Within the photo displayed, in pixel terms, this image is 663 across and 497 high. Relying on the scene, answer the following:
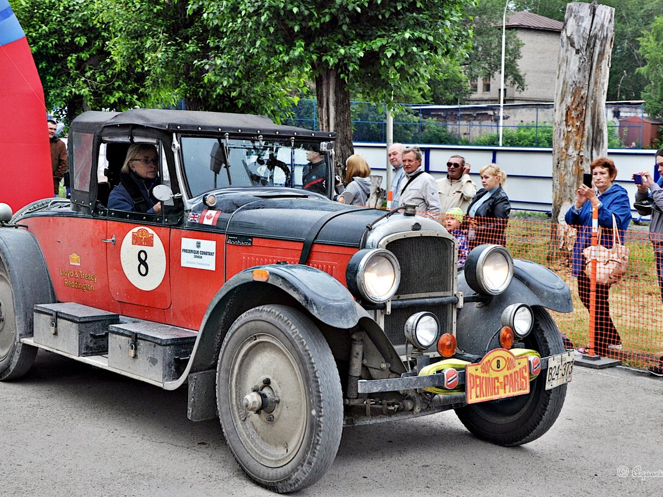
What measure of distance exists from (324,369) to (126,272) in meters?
2.27

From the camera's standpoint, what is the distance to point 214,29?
1374 centimetres

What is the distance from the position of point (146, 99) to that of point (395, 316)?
1430 cm

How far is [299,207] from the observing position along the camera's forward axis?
5.31 metres

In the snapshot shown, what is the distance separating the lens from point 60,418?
5.63 meters

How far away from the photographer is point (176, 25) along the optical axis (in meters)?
14.4

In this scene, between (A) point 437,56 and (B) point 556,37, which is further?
(B) point 556,37

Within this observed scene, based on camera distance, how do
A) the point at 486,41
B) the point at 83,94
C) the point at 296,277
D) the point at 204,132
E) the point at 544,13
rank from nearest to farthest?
the point at 296,277
the point at 204,132
the point at 83,94
the point at 486,41
the point at 544,13

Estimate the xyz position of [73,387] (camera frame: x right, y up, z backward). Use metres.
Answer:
(-2.07, -1.12, -6.45)

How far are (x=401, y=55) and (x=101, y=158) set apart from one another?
588cm

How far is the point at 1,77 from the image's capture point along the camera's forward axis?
9258mm

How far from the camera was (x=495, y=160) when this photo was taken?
2359cm

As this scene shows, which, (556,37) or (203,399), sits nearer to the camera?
(203,399)

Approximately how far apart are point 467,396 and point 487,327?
720 millimetres

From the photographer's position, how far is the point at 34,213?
6770 millimetres

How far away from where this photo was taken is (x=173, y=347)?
198 inches

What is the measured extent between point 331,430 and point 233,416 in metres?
0.77

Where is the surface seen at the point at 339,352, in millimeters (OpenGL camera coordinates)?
(46, -615, -4738)

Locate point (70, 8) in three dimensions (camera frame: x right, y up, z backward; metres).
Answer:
(-5.66, 5.20, -17.42)

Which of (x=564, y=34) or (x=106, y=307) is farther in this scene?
(x=564, y=34)

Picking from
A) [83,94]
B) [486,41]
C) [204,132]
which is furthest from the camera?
[486,41]

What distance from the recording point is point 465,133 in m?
36.8

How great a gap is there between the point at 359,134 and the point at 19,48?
24.3 m
